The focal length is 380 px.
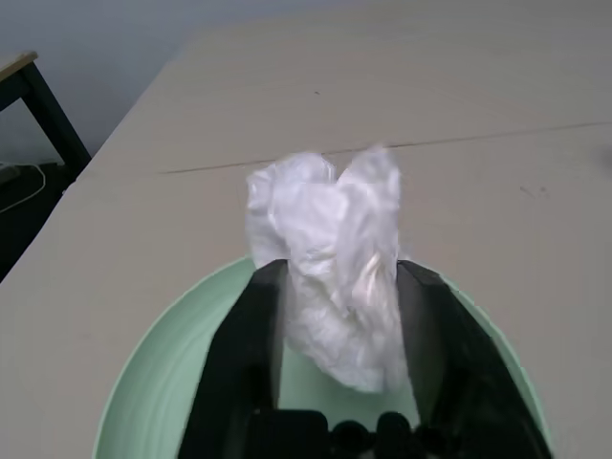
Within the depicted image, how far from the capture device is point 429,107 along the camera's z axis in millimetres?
409

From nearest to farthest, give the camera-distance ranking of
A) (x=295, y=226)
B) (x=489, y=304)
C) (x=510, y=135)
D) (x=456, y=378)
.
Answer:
(x=456, y=378)
(x=295, y=226)
(x=489, y=304)
(x=510, y=135)

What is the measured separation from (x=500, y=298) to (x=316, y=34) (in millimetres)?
593

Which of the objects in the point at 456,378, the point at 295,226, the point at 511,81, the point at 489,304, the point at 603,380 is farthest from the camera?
the point at 511,81

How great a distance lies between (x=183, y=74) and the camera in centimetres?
62.4

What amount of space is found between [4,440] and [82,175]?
0.964 ft

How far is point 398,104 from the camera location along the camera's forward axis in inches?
16.68

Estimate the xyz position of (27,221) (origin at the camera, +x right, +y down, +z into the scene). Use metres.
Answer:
(-1.110, -0.047, 1.477)

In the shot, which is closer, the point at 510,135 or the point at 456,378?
the point at 456,378

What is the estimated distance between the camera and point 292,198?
117 mm

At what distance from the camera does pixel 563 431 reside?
0.562 feet

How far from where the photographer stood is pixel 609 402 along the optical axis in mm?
177

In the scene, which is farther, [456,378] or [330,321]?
[330,321]

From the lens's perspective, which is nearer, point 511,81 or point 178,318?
point 178,318

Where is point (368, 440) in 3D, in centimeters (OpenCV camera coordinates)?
(1.0, 3.4, 6.1)

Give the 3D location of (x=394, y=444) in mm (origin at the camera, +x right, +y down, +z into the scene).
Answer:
(14, 34, 59)

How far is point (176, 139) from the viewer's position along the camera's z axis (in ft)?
1.479

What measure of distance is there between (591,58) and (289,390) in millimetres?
507

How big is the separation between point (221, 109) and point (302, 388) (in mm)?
399

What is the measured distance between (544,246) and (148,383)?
0.847 ft

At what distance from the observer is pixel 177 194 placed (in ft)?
1.190

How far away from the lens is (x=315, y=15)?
2.477ft
